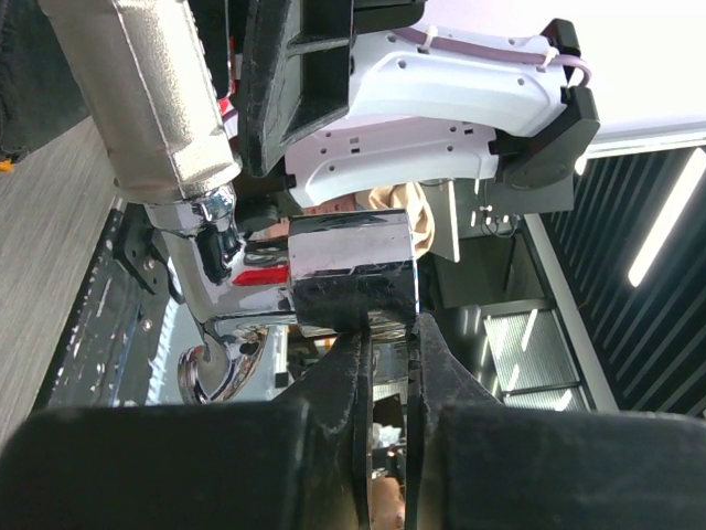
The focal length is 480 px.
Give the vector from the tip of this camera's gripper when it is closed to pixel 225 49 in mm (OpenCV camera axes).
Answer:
(-55, -95, 23)

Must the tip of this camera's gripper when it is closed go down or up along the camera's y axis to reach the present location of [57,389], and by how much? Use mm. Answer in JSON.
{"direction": "down", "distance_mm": 64}

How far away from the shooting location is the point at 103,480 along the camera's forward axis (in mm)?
33

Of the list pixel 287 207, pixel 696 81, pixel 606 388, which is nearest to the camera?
pixel 287 207

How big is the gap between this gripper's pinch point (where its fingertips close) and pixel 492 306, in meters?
4.318

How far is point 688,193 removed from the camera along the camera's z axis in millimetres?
2610

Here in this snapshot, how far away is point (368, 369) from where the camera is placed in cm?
9.7

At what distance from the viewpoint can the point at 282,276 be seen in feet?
0.364

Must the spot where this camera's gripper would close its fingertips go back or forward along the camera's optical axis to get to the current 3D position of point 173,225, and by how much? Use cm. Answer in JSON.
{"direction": "back", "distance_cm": 4.6}

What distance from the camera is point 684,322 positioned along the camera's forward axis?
2.818 m

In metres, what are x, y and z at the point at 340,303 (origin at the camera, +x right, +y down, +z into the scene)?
(-0.003, 0.009, 0.110)

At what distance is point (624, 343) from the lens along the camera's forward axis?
3515 mm

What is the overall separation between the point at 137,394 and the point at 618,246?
147.10 inches

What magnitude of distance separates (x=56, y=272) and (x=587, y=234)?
162.40 inches

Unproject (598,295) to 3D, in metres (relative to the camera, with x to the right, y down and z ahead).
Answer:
(2.021, 0.249, 3.752)

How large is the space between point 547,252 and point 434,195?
357.1cm

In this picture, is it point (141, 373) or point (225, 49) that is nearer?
point (225, 49)

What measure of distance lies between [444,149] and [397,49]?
12.6 cm

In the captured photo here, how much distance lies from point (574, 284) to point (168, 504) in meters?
4.467

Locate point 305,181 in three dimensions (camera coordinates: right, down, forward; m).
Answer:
(-0.043, -0.077, 0.444)

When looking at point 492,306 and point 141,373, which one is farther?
point 492,306

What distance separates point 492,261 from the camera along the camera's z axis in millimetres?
4730

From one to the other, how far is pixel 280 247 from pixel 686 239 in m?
3.287

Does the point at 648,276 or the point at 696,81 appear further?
the point at 648,276

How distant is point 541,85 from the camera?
338 mm

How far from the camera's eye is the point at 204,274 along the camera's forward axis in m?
0.109

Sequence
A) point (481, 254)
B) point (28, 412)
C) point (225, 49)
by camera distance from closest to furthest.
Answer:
point (225, 49) < point (28, 412) < point (481, 254)
